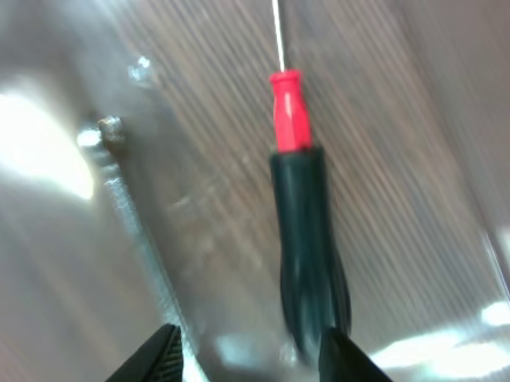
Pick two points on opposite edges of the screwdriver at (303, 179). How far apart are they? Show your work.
True size ≈ 1.8 cm
Opposite edges: (273, 185), (327, 176)
Size in pixels = √((327 - 273)² + (185 - 176)²) = 55 px
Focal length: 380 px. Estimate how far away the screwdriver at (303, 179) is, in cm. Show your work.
Distance = focal length × true size / size in pixels = 380 × 1.8 / 55 = 12.4 cm
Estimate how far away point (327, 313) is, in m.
0.128
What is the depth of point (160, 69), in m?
0.129
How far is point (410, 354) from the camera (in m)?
0.147
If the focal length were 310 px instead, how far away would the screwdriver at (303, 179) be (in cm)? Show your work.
Distance = focal length × true size / size in pixels = 310 × 1.8 / 55 = 10.1 cm
